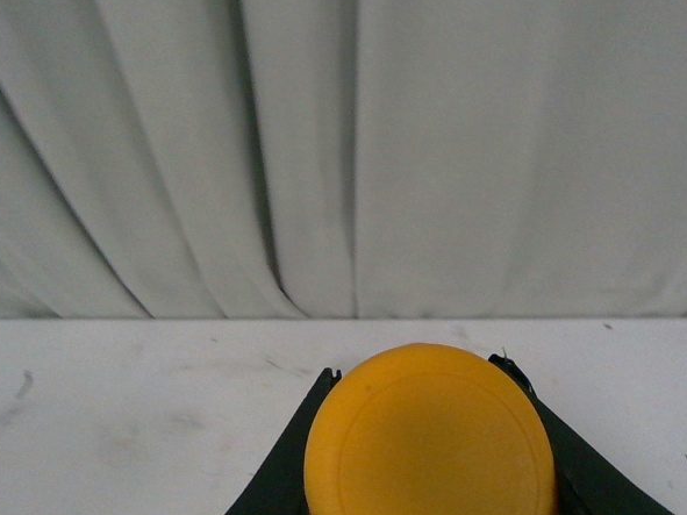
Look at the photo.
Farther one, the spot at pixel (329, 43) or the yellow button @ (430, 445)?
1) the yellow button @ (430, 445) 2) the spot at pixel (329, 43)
2
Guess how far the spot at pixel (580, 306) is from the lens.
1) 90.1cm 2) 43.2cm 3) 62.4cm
2
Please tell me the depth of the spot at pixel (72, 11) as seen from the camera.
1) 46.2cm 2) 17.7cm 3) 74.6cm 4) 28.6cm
4
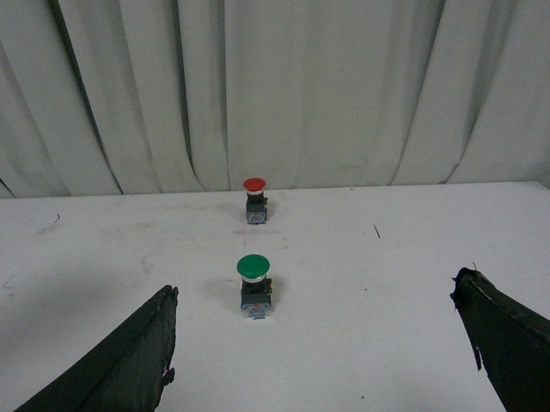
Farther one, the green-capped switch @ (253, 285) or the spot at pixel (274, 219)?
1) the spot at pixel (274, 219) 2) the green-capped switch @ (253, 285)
1
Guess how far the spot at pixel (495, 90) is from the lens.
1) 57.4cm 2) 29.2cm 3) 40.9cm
1
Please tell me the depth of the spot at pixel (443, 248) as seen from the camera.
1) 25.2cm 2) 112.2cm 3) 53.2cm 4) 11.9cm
3
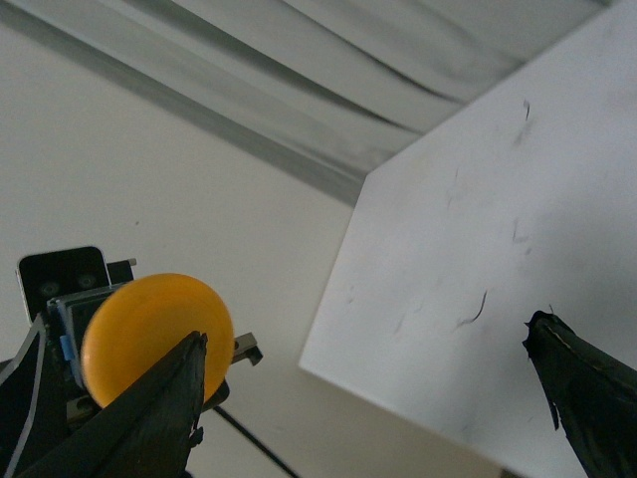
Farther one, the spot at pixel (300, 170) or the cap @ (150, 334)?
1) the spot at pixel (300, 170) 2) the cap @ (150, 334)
1
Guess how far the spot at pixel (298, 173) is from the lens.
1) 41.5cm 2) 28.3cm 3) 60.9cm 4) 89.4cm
4
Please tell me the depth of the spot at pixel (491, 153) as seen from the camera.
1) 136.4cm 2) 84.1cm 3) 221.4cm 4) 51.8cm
4
